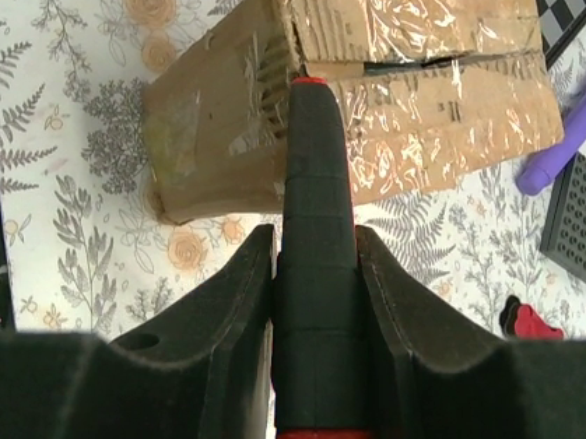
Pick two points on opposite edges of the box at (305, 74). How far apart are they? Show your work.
Real size ≈ 25.2 cm
Endpoints: (145, 91), (540, 51)
Apparent size = √((540 − 145)² + (91 − 51)²) = 397 px
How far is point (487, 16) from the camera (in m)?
0.284
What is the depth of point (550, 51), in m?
0.634
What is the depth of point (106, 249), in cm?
37.4
